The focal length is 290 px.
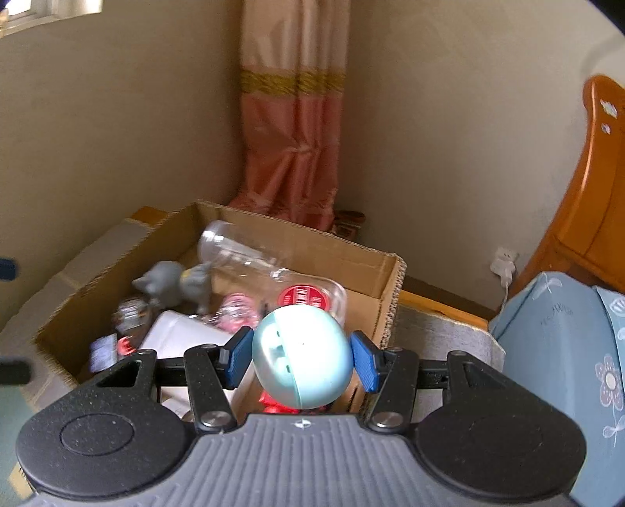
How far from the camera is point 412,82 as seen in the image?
0.670 m

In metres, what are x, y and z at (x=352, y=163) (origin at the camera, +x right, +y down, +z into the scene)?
(0.164, -0.345, 0.912)

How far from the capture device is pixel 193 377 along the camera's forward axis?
0.244 ft

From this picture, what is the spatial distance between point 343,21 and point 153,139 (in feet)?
1.607

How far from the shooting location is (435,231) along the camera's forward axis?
0.922 metres

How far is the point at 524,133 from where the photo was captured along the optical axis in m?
0.589

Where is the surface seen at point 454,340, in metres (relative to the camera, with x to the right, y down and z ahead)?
(0.172, 0.083, 0.290)

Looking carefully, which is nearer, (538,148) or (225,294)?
(225,294)

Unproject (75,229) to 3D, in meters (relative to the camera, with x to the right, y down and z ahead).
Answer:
(-0.374, -0.063, 0.370)

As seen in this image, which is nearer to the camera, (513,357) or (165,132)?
(165,132)

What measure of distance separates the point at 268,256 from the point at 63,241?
355 mm

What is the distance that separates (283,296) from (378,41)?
81.3 cm

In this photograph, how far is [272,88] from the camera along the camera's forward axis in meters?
0.523

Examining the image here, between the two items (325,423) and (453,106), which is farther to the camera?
(453,106)

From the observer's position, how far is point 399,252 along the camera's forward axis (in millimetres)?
1037

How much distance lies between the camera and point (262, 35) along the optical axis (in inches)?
17.61

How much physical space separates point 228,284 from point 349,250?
0.442ft

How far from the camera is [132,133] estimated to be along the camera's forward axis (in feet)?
1.343

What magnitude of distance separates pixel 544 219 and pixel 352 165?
68.7 centimetres

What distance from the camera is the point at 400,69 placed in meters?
0.661

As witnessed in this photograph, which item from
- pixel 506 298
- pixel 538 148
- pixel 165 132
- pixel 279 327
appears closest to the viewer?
pixel 279 327

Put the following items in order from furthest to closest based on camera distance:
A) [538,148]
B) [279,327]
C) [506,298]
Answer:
1. [506,298]
2. [538,148]
3. [279,327]

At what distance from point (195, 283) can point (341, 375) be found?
180 millimetres
